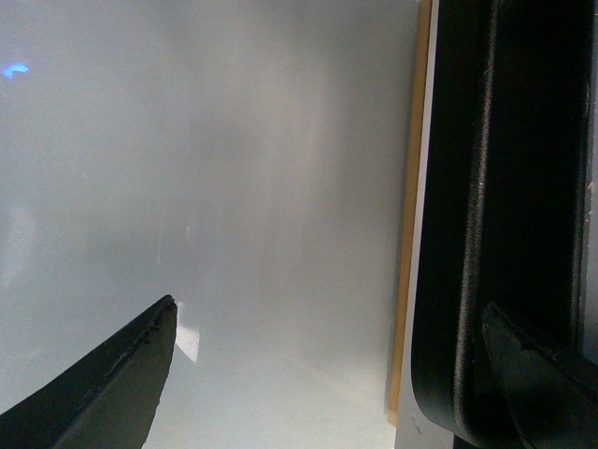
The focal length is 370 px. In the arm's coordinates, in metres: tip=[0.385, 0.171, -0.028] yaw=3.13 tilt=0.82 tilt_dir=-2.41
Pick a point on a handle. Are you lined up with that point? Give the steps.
Handle: at (476, 235)
Going straight down, the gripper lands at: (168, 268)
Offset right in the picture ~ 0.017 m
Offset up in the picture ~ 0.021 m
Picture right, in the arm's axes = (cos(yaw), sin(yaw)) = (cos(3.13), sin(3.13)) = (-1.000, 0.012)
Picture up, in the arm's axes = (-sin(yaw), cos(yaw)) = (-0.012, -1.000)
Move = offset right * picture right + offset up * picture up = 0.017 * (-1.000, 0.012) + 0.021 * (-0.012, -1.000) = (-0.017, -0.021) m
New position = tip + move = (0.385, 0.171) + (-0.017, -0.021) = (0.368, 0.150) m
Length of the move = sqrt((-0.017)**2 + (-0.021)**2) = 0.027 m
Lined up (within 0.02 m)? 0.027 >= 0.02, so no
